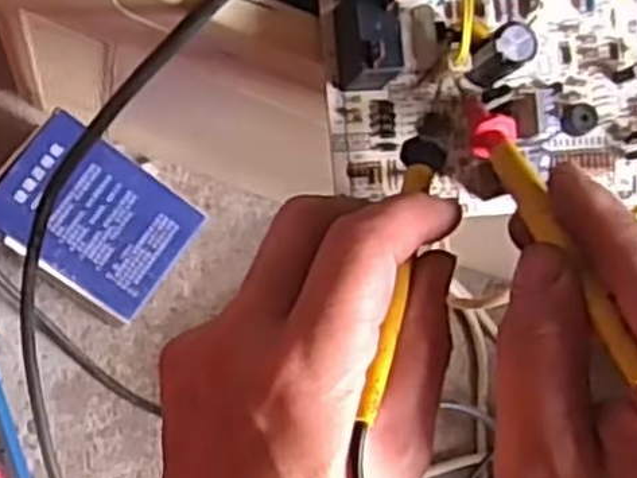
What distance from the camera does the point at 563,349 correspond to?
249 mm

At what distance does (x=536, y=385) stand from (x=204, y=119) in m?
0.398

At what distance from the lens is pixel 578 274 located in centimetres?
26.1

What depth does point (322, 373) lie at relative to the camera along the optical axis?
0.237m

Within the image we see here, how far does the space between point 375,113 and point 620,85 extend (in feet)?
0.318

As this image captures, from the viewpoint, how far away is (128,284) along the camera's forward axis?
0.521 meters

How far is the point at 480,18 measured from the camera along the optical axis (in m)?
0.353

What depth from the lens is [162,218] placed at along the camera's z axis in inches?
20.99

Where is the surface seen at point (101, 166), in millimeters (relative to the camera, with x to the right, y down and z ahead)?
(-131, -44, 527)

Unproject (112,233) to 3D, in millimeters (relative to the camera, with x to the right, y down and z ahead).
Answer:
(-125, -3, 525)

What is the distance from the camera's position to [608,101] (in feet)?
1.184

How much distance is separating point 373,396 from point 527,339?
4.5cm

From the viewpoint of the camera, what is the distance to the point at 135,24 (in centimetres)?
35.7

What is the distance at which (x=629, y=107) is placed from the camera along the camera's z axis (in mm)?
362

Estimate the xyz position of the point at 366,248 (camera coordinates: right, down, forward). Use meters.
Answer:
(0.012, 0.003, 0.248)
